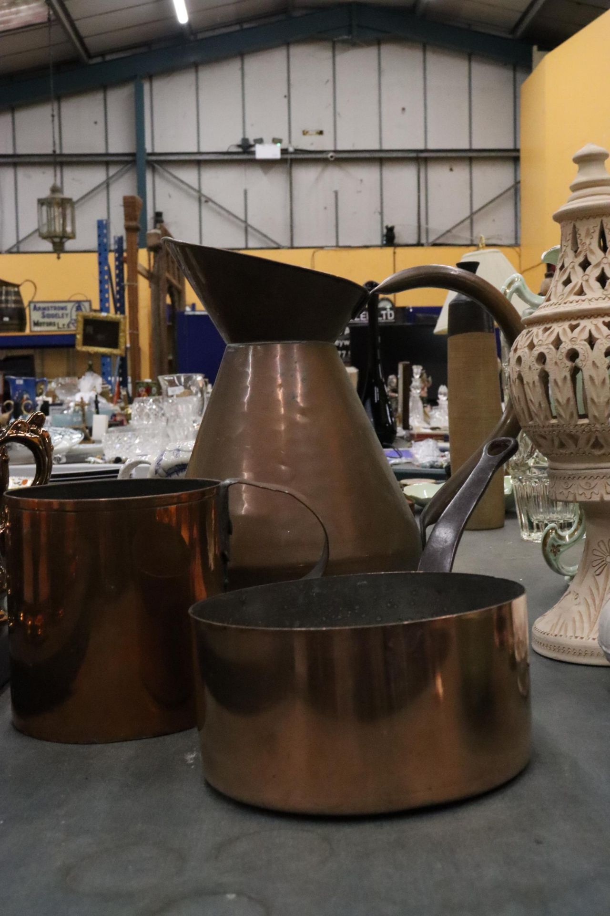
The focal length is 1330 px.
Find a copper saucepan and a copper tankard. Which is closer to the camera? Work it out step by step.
Copper saucepan: at (367, 681), depth ≈ 76.6 cm
Copper tankard: at (111, 603), depth ≈ 87.9 cm
Depths: 76.6 < 87.9
Closer to the camera: copper saucepan
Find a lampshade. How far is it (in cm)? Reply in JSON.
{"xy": [488, 273], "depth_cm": 400.5}
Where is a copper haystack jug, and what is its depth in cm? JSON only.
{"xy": [298, 420], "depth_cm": 102.3}
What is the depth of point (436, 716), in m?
0.77
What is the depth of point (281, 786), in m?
0.78
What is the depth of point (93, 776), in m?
0.84
